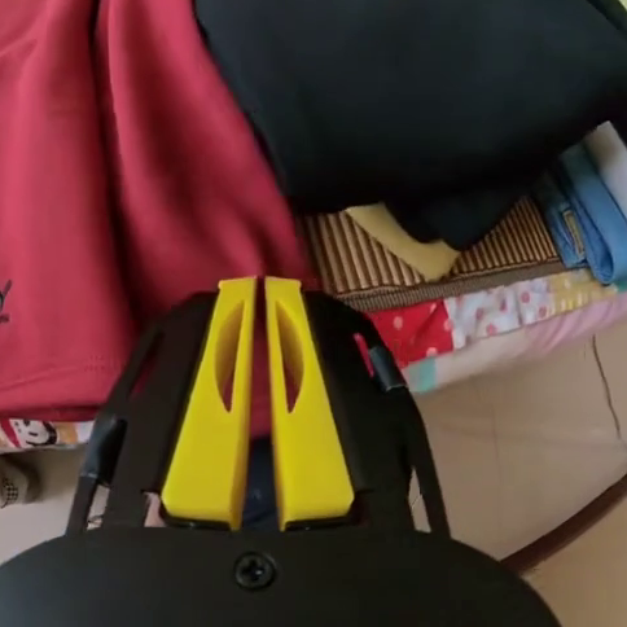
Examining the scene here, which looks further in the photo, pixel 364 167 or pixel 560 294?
pixel 560 294

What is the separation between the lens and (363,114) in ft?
0.535

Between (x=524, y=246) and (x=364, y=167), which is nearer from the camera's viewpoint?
(x=364, y=167)

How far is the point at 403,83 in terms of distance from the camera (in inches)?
6.19

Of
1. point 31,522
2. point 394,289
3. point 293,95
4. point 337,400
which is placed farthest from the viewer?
point 31,522

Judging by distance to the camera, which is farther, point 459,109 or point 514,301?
point 514,301

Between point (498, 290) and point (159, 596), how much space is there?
0.344 meters

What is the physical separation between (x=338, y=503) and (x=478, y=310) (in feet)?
0.943

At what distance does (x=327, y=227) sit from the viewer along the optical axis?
290 millimetres

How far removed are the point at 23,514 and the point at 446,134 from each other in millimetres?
1196

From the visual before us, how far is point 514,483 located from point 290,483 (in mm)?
1302

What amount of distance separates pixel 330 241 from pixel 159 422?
9.26 inches

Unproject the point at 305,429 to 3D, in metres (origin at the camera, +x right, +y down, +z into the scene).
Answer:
(-0.001, 0.024, 0.075)

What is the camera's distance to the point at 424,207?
0.716 feet

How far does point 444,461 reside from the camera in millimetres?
1006

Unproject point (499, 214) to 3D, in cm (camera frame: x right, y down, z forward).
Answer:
(11.6, -5.8, 20.8)

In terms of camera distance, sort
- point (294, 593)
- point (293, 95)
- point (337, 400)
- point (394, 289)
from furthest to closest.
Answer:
1. point (394, 289)
2. point (293, 95)
3. point (337, 400)
4. point (294, 593)

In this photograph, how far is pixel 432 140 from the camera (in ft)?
0.558

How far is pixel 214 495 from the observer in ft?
0.200

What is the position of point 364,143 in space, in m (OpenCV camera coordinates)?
(0.027, -0.083, 0.169)

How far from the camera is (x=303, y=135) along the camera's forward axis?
6.44 inches

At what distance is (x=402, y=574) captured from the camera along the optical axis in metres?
0.048

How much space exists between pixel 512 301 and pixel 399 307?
0.125 metres
